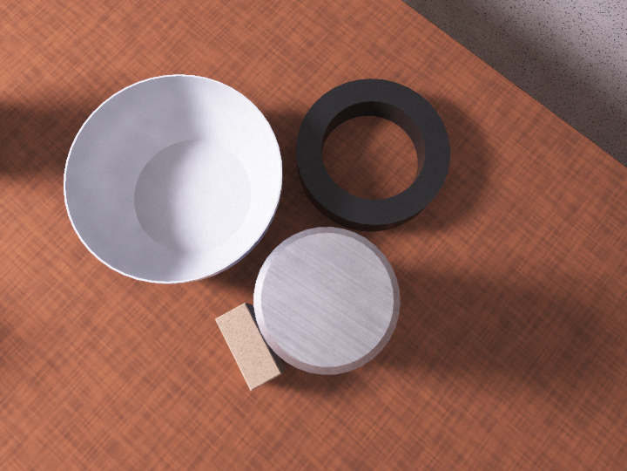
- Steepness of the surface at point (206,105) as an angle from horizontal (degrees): 62 deg
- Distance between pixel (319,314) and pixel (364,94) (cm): 19 centimetres
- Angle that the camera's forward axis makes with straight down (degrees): 11 deg
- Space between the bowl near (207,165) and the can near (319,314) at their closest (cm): 2 centimetres
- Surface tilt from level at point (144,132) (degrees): 49 deg
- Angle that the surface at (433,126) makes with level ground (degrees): 0 deg
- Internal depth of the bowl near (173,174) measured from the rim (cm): 5 centimetres
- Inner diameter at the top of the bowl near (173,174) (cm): 14 centimetres
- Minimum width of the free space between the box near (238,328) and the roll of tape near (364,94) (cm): 9 centimetres
